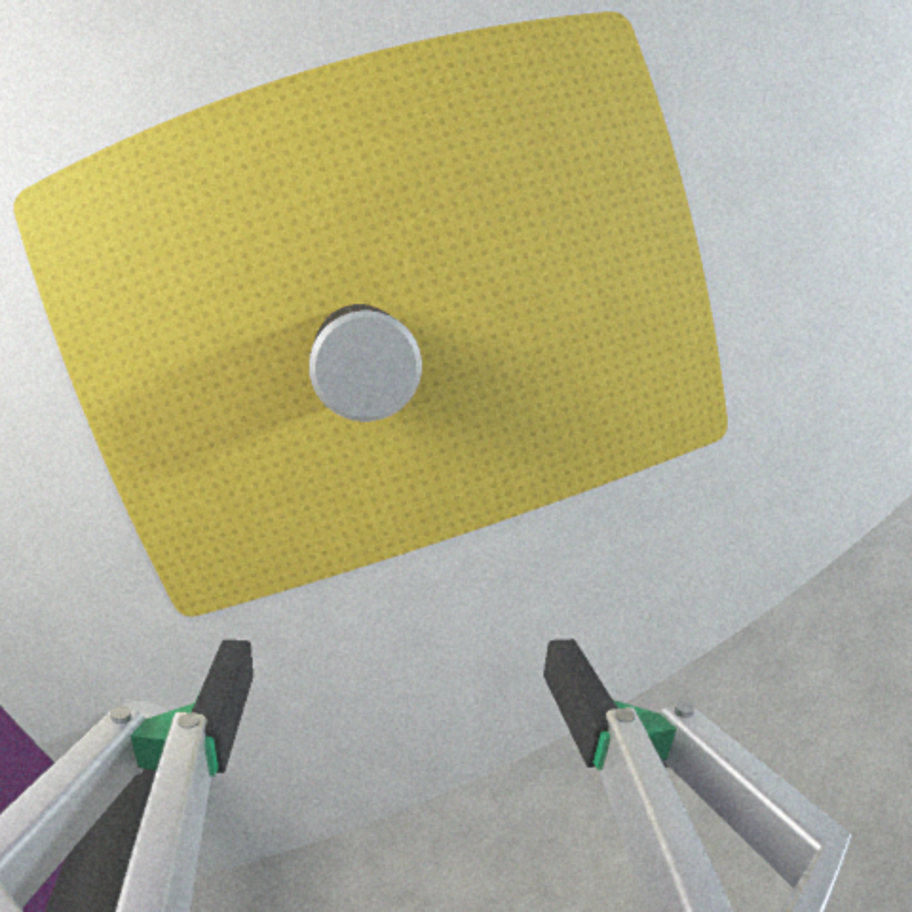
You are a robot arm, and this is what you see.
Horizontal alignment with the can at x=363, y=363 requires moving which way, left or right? Left.
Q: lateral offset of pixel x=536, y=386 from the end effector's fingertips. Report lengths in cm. 14.0cm to the right.
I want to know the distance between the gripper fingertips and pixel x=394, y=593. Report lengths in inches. Roughly 16.7in.
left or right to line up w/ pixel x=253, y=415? Left.
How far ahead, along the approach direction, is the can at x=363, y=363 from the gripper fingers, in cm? Roughly 25.6cm.
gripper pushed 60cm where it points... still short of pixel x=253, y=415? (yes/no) No.
